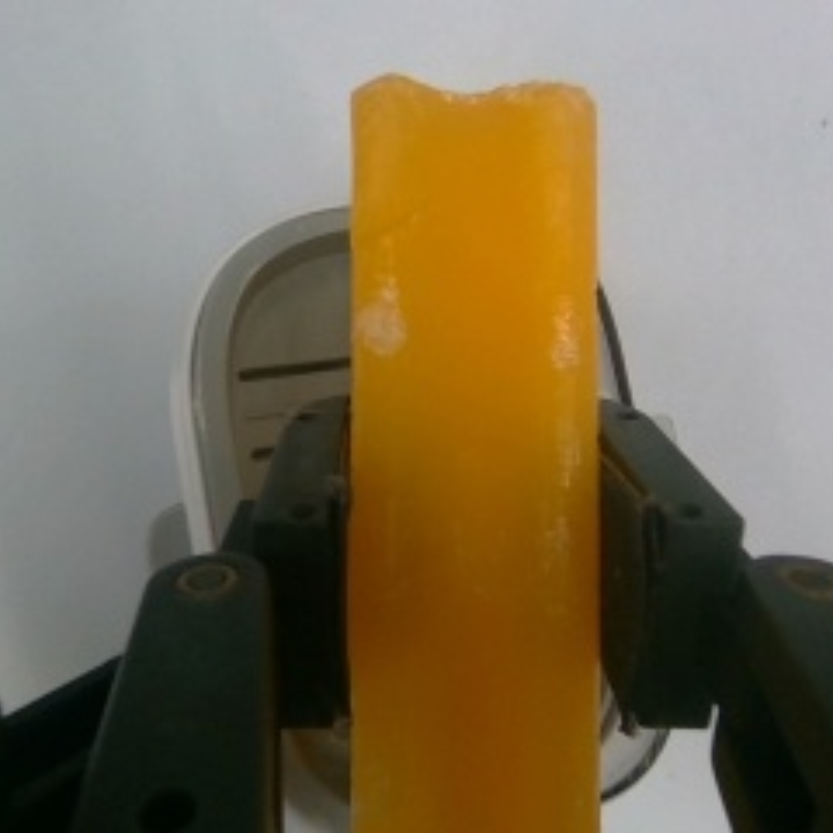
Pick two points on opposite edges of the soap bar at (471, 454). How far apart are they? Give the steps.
Actual size ≈ 2.8 cm
Edges: (352, 454), (595, 454)
Apparent size = 595 - 352 = 243 px
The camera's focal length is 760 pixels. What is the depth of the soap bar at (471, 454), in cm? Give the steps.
Depth = focal length × actual size / apparent size = 760 × 2.8 / 243 = 8.8 cm
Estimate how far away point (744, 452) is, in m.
0.202
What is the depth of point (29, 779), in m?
0.063
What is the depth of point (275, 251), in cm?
13.5
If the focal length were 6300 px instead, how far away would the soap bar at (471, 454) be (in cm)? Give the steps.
Depth = focal length × actual size / apparent size = 6300 × 2.8 / 243 = 72.6 cm
